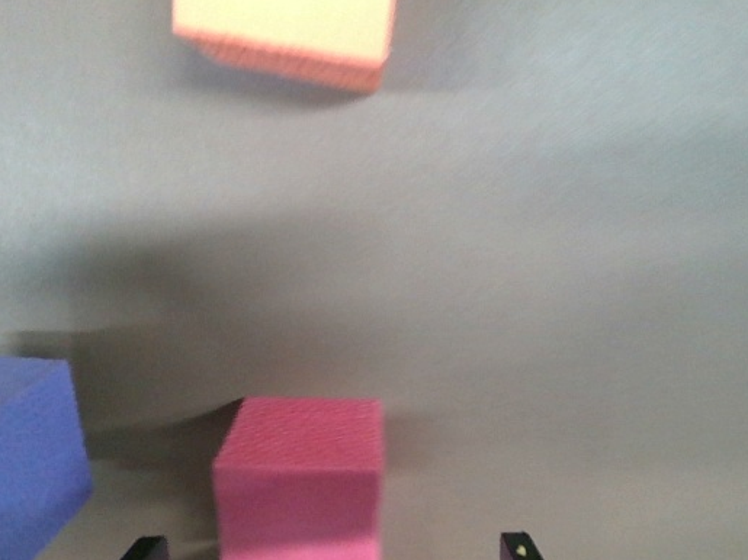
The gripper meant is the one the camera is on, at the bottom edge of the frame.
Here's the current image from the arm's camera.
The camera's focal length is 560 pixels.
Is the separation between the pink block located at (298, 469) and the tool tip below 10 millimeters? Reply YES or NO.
NO
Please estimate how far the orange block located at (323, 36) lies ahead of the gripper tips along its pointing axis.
0.8 centimeters
